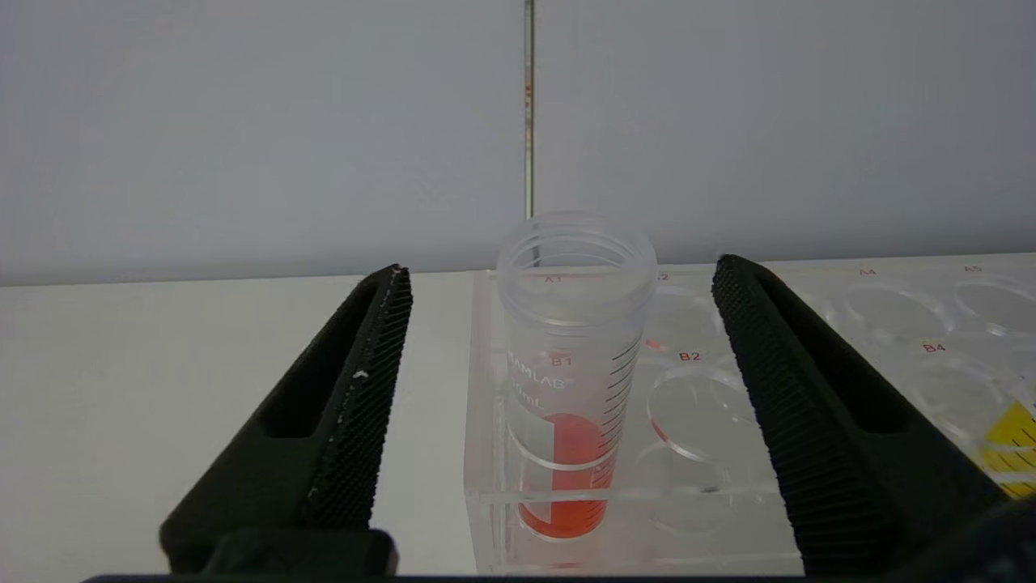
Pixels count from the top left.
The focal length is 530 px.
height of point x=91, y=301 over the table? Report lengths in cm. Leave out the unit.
0.0
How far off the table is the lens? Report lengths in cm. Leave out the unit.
17.9
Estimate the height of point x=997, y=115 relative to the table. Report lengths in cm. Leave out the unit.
7.0
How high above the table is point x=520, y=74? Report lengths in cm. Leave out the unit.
10.0
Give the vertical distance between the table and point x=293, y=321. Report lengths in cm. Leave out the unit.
0.0
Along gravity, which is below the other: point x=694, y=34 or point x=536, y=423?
point x=536, y=423
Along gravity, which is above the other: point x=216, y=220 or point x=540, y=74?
point x=540, y=74
